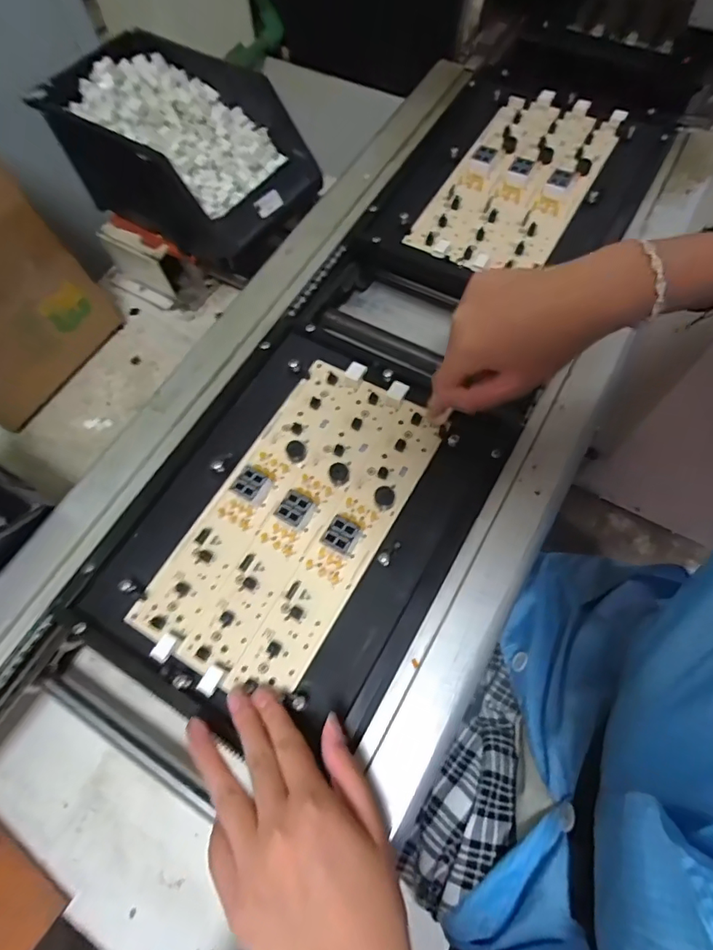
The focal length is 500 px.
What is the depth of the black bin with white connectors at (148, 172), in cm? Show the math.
Opposite edges: (107, 40), (247, 249)
True span ≈ 26.7 cm
Apparent span = √((247 − 107)² + (249 − 40)²) = 252 px
Depth = focal length × true span ÷ apparent span = 500 × 26.7 ÷ 252 = 53.0 cm
